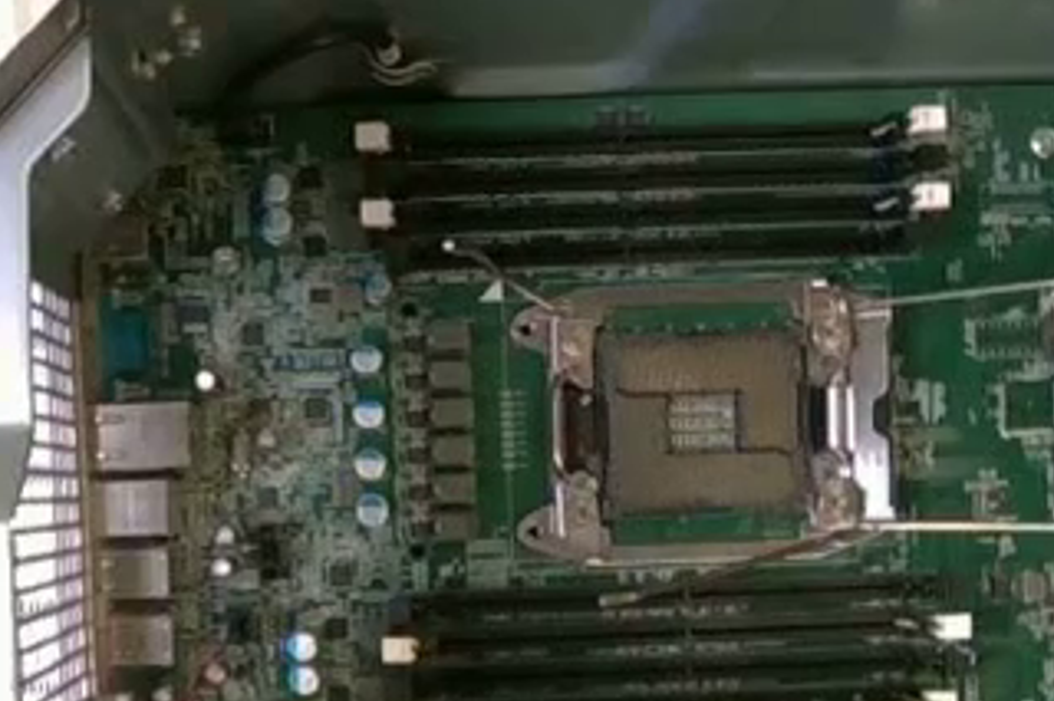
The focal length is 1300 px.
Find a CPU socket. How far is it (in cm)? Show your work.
Location: (713, 422)
Edge pixels: (550, 427), (876, 419)
Size in the image = √((876 − 550)² + (427 − 419)²) = 326 px
Physical size ≈ 8.7 cm
Depth = focal length × physical size ÷ size in the image = 1300 × 8.7 ÷ 326 = 34.7 cm
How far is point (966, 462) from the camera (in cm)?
35.5
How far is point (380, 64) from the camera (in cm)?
32.8
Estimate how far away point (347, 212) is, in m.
0.353
